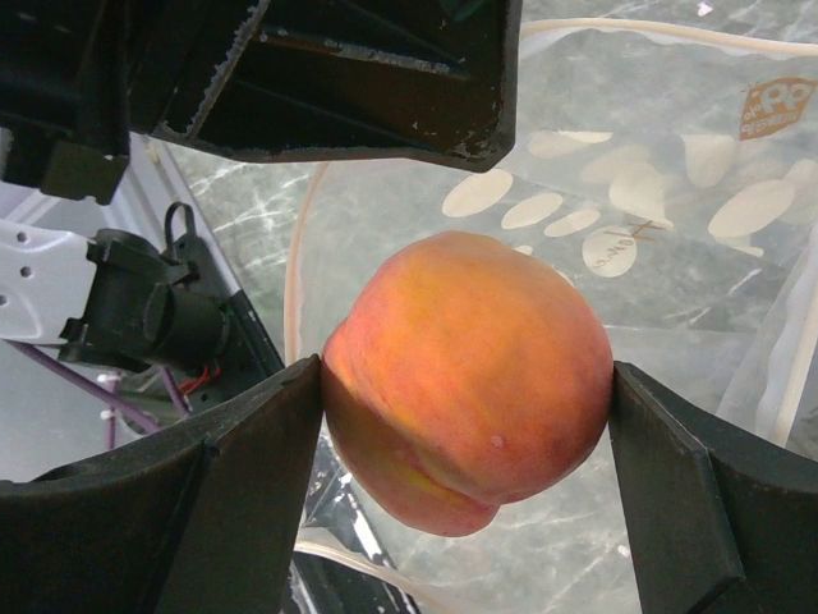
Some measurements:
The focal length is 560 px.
<question>Compute the distance between the fingertips and the orange-red round fruit at <470, 334>. Tell me briefly.</question>
<answer>roughly 3.2 cm</answer>
